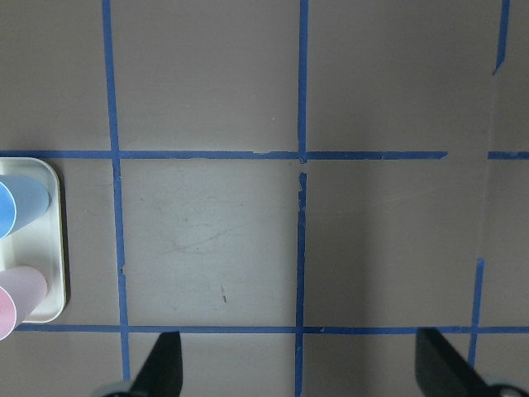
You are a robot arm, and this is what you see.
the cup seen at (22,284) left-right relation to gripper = Left.
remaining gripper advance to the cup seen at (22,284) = 29 cm.
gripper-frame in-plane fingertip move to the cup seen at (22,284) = Left by 31 cm, down by 8 cm.
